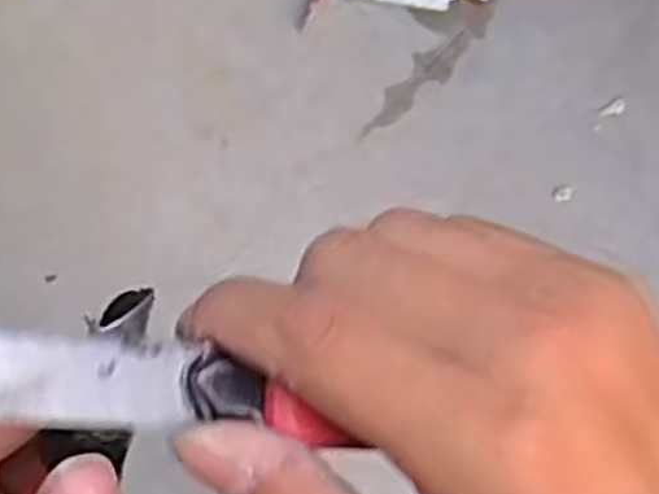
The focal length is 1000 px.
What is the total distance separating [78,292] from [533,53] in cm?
84.0

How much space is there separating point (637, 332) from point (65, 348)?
0.123 m

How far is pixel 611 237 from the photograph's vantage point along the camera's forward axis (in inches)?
64.28

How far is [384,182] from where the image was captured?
5.325 ft

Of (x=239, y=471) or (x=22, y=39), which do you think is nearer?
(x=239, y=471)

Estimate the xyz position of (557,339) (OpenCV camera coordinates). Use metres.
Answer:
(0.045, 0.018, 0.207)

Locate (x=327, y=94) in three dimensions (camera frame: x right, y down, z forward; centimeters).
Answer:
(-0.5, -25.5, 166.2)

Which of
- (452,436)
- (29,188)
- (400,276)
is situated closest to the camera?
(452,436)

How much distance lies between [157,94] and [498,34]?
0.578 m

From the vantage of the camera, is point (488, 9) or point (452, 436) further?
point (488, 9)

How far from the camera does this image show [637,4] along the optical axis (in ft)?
5.711

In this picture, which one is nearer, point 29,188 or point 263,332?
point 263,332

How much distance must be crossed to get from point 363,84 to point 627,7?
47.4 centimetres

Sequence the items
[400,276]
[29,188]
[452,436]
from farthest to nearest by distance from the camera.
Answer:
[29,188] → [400,276] → [452,436]

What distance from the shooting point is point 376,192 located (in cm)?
161.2

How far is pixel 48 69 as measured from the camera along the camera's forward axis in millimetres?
1615

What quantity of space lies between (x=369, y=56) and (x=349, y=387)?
1525 mm

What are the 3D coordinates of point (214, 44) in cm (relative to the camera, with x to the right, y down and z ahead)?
(-19.3, -33.9, 165.5)

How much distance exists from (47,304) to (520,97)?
82.5 centimetres

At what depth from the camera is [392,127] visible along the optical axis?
5.419 feet

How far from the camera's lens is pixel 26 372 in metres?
0.199

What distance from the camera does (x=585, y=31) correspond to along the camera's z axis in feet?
5.604

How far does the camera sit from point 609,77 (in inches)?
66.22
